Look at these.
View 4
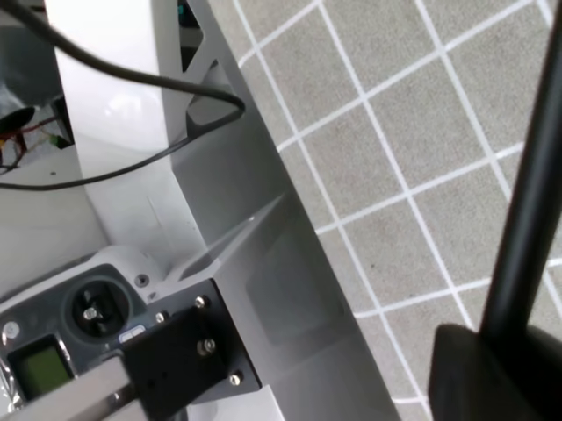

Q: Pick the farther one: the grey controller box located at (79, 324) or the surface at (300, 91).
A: The grey controller box located at (79, 324)
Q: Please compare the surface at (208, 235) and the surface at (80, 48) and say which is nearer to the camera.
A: The surface at (80, 48)
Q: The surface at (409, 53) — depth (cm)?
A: 21.5cm
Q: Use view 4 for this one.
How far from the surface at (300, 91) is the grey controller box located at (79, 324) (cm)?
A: 24.9cm
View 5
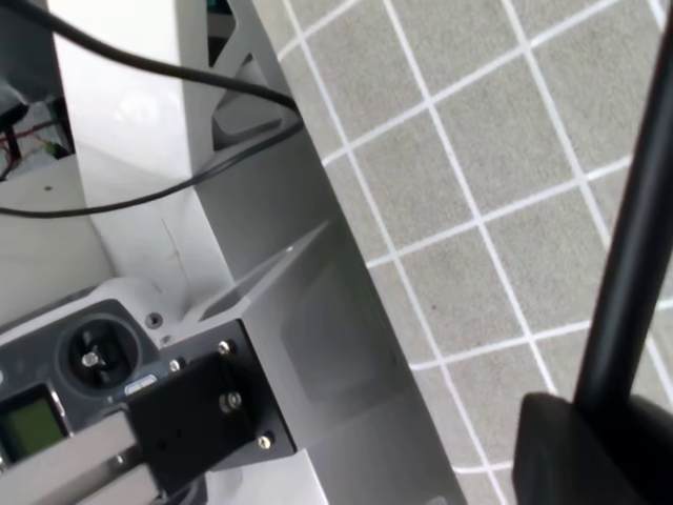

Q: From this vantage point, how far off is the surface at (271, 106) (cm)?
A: 44.3cm
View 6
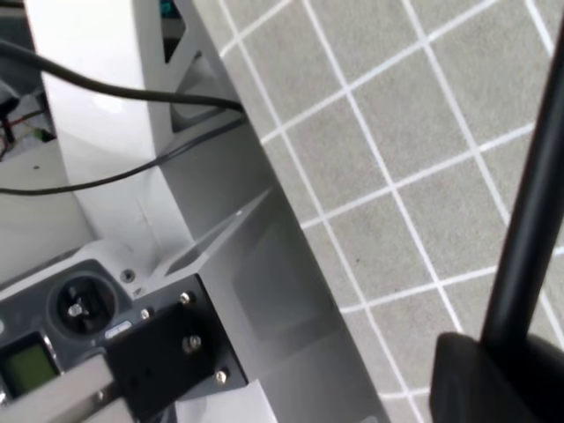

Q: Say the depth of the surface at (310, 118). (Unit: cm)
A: 24.1cm
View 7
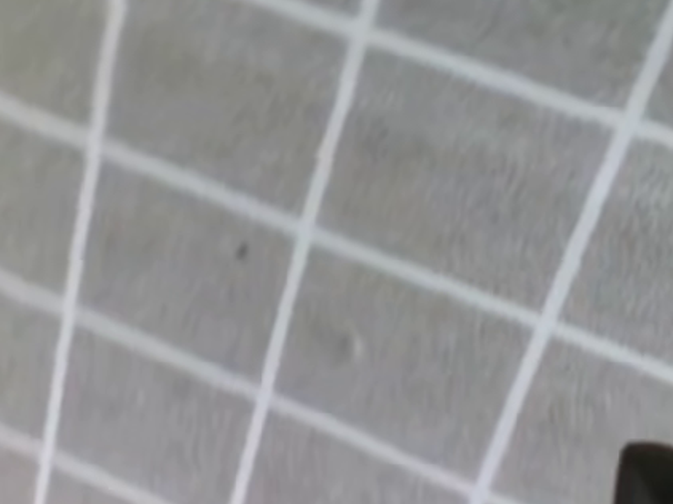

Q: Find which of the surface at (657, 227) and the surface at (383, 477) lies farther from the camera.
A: The surface at (383, 477)
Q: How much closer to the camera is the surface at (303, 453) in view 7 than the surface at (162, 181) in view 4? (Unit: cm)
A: 23.8cm
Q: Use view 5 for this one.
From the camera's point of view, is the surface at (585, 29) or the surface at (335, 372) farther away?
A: The surface at (335, 372)
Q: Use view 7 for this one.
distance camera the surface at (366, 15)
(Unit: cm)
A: 15.5cm
